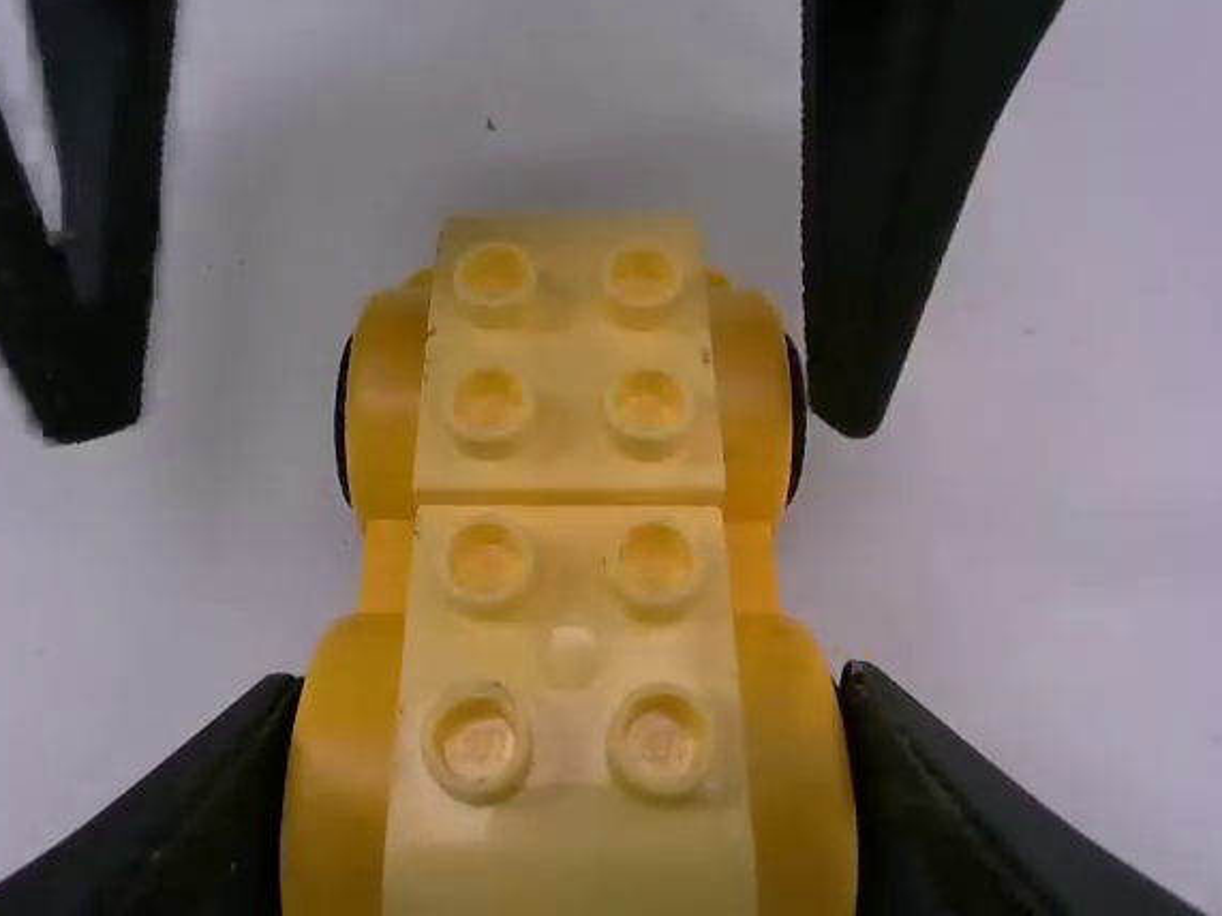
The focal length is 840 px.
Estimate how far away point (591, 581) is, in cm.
8.3
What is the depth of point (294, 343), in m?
0.15
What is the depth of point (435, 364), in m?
0.10
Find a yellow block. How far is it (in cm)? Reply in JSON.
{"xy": [572, 754], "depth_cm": 7.5}
